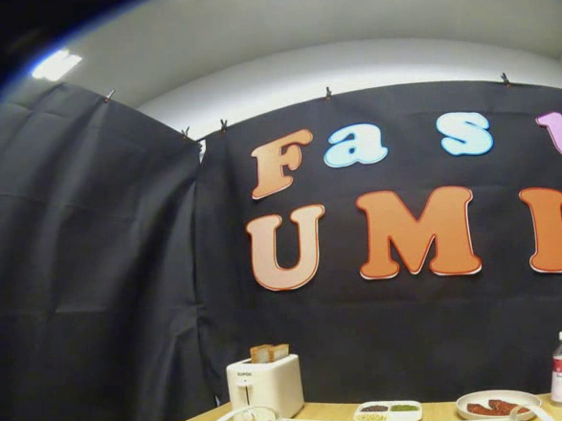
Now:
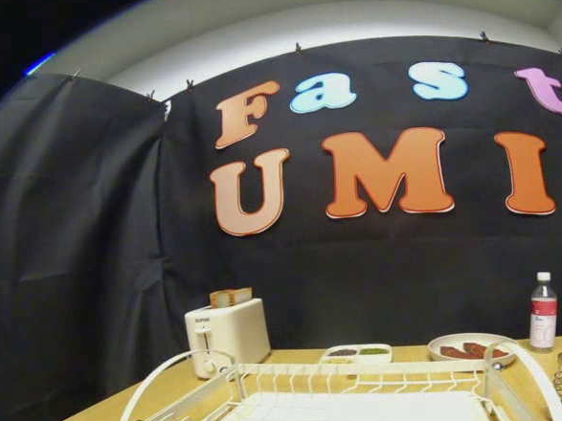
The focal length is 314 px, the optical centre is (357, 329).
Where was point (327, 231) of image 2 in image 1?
[361, 289]
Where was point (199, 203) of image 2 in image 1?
[236, 254]
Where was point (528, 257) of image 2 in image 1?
[550, 316]
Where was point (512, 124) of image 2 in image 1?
[535, 179]
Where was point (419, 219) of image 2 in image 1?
[448, 281]
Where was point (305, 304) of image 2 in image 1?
[338, 359]
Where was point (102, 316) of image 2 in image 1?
[135, 356]
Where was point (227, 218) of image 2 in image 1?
[263, 272]
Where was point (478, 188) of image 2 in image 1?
[503, 248]
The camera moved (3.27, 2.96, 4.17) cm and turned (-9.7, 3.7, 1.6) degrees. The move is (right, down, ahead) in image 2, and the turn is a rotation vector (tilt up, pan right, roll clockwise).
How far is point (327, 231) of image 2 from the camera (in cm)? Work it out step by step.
Same point in image 1: (361, 289)
Lens distortion: too large to triangulate
Depth by eye ≈ 84.2 cm
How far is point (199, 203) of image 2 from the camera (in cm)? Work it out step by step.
Same point in image 1: (236, 254)
Lens distortion: too large to triangulate
Depth by eye ≈ 89.0 cm
